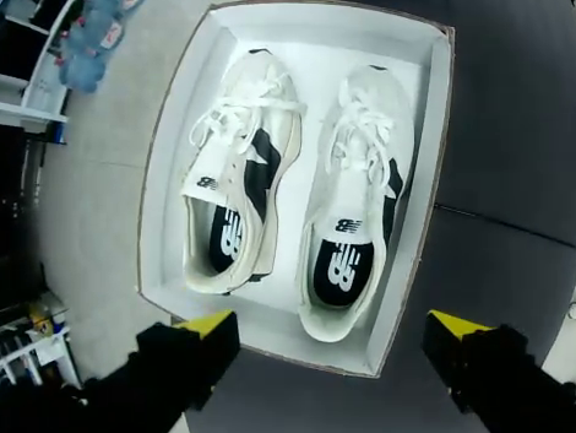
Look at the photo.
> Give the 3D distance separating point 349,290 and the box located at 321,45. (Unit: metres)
Estimated: 0.321 m.
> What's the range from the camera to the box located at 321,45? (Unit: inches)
Around 11.9 in.
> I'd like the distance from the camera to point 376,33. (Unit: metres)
About 0.239 m.
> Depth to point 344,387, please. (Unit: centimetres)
32.9 cm.
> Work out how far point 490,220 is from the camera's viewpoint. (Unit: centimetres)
26.7 cm, roughly.
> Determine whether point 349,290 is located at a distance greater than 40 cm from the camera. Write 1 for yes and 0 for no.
0
